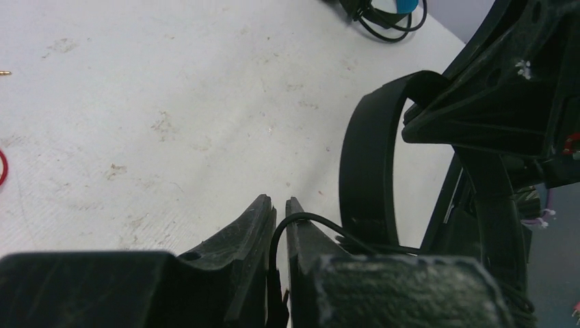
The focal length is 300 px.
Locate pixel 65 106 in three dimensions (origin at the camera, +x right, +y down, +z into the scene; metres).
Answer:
(-0.236, -0.064, 0.309)

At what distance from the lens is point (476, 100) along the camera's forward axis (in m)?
0.153

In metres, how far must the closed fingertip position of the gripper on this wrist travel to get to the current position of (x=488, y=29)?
0.139

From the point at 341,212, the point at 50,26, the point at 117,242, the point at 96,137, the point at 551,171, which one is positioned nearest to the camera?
the point at 341,212

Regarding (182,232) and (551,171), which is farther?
(551,171)

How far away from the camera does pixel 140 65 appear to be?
352 mm

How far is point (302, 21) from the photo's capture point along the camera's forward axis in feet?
1.516

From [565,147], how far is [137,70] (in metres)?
0.393

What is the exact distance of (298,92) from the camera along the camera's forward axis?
1.356ft

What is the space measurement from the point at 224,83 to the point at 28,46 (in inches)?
8.31

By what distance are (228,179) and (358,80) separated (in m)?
0.261

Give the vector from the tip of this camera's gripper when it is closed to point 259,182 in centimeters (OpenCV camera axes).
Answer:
(-2.9, 0.1, 20.1)

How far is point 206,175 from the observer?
33.3cm

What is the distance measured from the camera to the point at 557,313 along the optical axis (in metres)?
0.426

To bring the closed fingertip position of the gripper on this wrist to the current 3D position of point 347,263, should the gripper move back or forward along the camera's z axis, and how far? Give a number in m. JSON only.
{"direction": "back", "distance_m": 0.116}

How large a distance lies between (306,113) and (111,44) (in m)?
0.253

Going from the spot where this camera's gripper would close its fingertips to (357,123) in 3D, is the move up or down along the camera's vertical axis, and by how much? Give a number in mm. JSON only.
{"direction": "up", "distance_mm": 38}

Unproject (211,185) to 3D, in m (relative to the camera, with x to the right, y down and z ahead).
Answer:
(-0.086, 0.020, 0.332)

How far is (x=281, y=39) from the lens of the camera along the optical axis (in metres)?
0.436

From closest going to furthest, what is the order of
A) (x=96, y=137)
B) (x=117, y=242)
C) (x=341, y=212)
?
(x=341, y=212), (x=117, y=242), (x=96, y=137)

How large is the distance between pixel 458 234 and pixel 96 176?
1.519ft

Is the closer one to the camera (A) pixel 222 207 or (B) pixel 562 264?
(A) pixel 222 207

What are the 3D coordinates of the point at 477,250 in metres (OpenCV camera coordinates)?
(0.270, 0.118, 0.419)

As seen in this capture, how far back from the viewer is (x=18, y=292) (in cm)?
3.2

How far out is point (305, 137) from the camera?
393mm

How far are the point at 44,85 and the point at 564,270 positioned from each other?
2.472 ft

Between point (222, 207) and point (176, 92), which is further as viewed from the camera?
point (176, 92)
